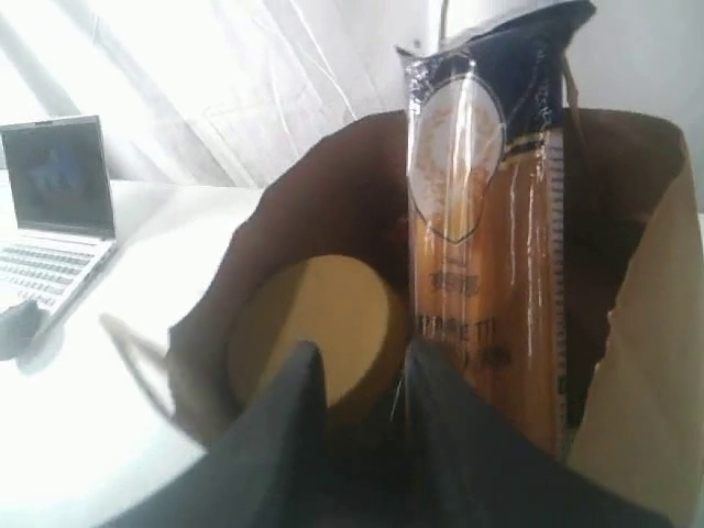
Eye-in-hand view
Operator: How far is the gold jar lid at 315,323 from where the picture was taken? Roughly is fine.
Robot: 11 inches
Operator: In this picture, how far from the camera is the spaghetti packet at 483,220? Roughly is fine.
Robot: 9 inches
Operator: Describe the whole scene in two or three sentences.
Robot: An open brown paper bag on a white surface holds a tall packet of spaghetti and something with a round, golden lid. An open laptop sits to the left, and a pale, wrinkled sheet hangs behind. Dark, blurry gripper fingers reach in from the bottom of the view.
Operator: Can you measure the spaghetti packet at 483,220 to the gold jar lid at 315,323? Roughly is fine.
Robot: 4 inches
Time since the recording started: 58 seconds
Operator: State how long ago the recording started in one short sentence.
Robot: The recording started 58 seconds ago.
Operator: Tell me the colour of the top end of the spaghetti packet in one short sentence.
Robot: The top end of the packet is dark blue.
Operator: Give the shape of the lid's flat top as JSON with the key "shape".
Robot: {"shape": "round"}
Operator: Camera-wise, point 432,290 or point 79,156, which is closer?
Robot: point 432,290
